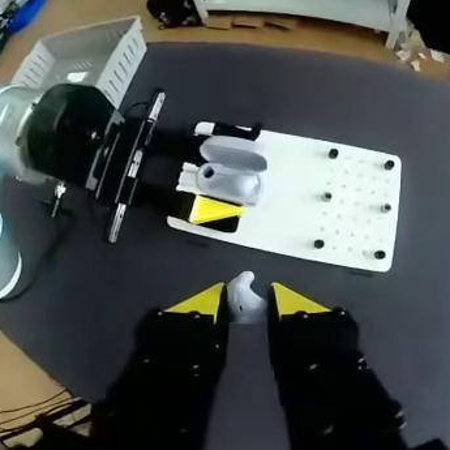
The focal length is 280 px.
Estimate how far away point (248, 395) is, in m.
0.284
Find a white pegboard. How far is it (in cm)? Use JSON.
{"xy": [291, 217], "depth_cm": 34.2}
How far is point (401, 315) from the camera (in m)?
0.294
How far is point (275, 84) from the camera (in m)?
0.410
